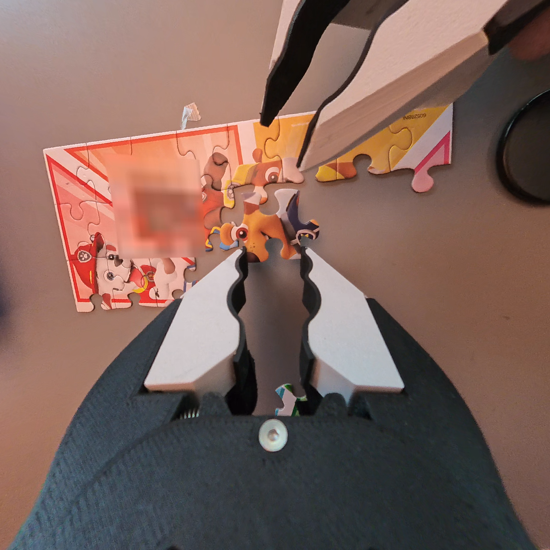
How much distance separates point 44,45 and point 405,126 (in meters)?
0.235

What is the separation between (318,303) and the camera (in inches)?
3.62

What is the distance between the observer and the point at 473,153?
13.4cm

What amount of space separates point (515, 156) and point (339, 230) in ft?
0.329

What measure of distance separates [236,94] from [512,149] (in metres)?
0.161

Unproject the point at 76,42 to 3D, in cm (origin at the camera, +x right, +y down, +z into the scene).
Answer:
(-12.6, -14.8, 14.7)

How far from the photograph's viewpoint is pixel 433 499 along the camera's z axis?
0.134 ft

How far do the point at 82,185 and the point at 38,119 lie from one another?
0.168ft

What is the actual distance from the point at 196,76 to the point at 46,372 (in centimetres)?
25.3

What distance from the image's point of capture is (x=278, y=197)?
12.8cm

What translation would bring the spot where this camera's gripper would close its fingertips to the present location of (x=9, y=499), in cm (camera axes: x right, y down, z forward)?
(-25.2, 22.9, 6.7)

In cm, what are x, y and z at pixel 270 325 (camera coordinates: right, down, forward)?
(-0.3, 3.6, 16.5)

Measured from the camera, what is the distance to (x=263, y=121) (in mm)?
108

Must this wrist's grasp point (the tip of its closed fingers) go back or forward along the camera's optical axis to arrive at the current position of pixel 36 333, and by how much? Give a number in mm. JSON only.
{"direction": "forward", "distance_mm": 35}

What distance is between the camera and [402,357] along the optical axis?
0.230 ft

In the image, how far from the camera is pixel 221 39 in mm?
139

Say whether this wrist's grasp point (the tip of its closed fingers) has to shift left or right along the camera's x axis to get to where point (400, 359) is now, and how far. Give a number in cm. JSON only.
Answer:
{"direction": "right", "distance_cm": 3.8}

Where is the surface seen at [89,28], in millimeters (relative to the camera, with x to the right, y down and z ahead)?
(-117, -155, 145)

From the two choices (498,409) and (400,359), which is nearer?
(400,359)

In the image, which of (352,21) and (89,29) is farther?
(89,29)

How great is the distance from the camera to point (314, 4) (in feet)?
0.249

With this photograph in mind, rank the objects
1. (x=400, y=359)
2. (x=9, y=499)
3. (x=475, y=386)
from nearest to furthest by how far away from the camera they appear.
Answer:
(x=400, y=359) < (x=475, y=386) < (x=9, y=499)

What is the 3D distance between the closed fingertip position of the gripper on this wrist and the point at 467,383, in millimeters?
157

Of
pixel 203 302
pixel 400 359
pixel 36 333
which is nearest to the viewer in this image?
pixel 400 359

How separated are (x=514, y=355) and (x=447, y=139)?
0.142m

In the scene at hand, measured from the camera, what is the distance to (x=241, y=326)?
0.264 ft
